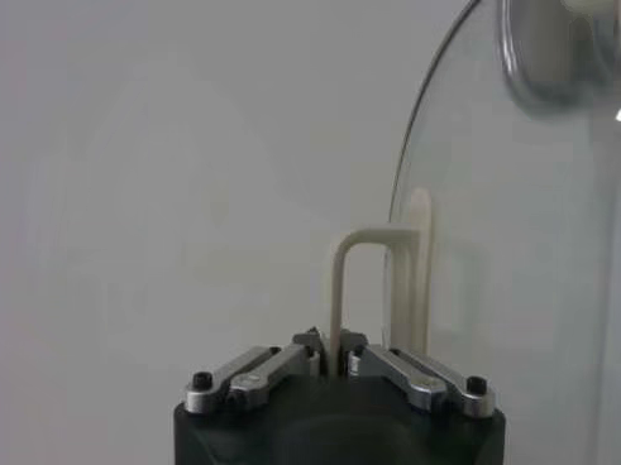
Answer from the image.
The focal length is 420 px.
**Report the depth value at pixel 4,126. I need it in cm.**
The depth is 57.9 cm.

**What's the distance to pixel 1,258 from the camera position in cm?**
It's about 60.1 cm away.

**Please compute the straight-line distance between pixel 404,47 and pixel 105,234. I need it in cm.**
~47.4 cm

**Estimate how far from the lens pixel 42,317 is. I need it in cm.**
Around 60.3 cm.

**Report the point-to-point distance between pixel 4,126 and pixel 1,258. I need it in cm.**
roughly 18.8 cm

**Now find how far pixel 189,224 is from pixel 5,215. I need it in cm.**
Just about 27.2 cm.

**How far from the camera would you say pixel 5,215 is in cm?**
Around 59.3 cm.

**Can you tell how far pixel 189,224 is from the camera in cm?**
About 57.1 cm.

